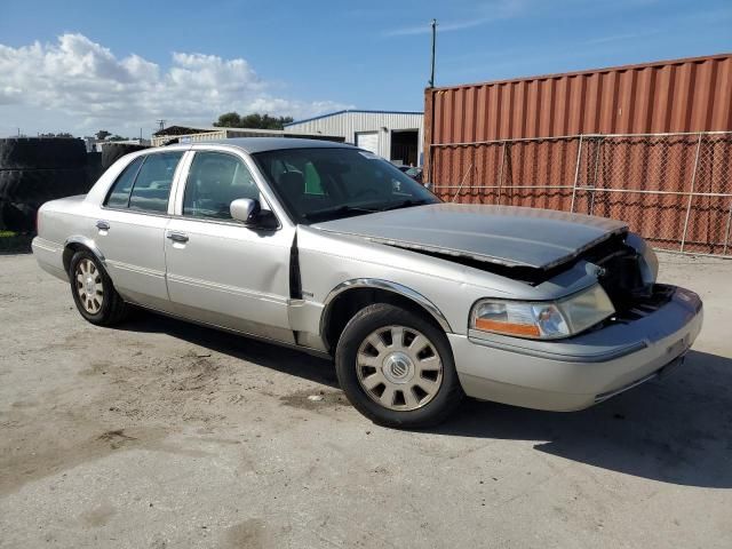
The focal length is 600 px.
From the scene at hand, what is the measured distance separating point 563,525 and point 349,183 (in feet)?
8.39

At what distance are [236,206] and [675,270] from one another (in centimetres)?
627

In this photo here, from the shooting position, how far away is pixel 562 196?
1007 centimetres

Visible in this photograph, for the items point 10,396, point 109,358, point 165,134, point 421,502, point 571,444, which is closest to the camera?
point 421,502

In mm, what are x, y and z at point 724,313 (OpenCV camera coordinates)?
(3364, 370, 5629)

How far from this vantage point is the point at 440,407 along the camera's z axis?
3158 millimetres

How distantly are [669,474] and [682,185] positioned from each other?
7.14 m

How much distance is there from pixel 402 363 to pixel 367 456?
52 centimetres

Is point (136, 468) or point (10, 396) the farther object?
point (10, 396)

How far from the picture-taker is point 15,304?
6340 millimetres

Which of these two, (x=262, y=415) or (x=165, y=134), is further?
(x=165, y=134)

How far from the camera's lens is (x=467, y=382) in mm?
2990

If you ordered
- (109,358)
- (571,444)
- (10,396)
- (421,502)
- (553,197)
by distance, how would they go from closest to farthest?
1. (421,502)
2. (571,444)
3. (10,396)
4. (109,358)
5. (553,197)

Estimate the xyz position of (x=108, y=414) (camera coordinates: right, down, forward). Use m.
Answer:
(-1.56, 0.85, 3.62)

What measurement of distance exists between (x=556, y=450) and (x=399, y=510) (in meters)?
1.02

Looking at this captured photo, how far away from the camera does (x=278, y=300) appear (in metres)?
3.66

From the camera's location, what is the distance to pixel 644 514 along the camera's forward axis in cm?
257

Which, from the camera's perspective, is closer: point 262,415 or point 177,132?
point 262,415

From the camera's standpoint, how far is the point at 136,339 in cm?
508

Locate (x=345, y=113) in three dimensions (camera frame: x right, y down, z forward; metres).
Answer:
(-1.33, -10.67, 39.84)

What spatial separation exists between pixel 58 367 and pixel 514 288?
3425mm

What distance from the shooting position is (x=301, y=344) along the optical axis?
12.2 feet

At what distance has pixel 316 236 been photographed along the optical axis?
3502 mm
